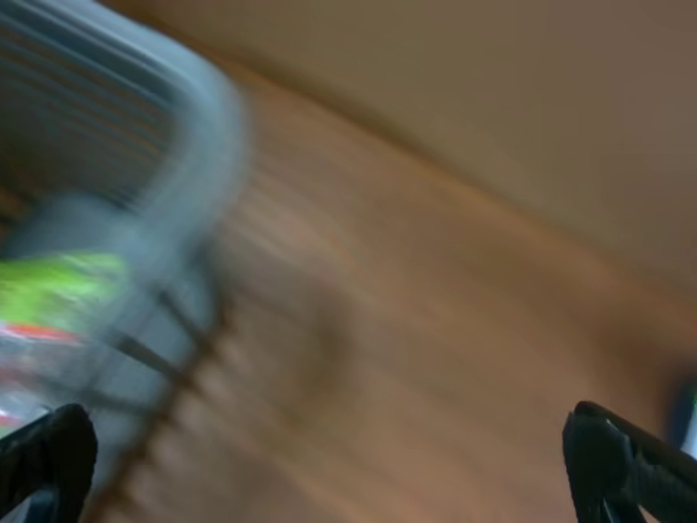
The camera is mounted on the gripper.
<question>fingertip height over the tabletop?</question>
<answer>Around 37.7 centimetres.</answer>
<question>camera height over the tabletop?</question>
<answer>Around 47.8 centimetres.</answer>
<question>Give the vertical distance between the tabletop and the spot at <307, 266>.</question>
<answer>Around 0.0 centimetres.</answer>
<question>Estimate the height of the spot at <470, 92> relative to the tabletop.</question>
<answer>Around 12.3 centimetres.</answer>
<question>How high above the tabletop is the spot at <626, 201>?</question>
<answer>Around 8.5 centimetres.</answer>
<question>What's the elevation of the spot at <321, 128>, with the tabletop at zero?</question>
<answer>Around 0.0 centimetres.</answer>
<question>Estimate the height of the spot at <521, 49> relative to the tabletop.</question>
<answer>Around 19.1 centimetres.</answer>
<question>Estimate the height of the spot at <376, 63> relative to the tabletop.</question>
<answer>Around 10.2 centimetres.</answer>
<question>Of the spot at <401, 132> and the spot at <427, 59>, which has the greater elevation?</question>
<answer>The spot at <427, 59>.</answer>
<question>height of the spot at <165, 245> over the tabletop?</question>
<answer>Around 26.7 centimetres.</answer>
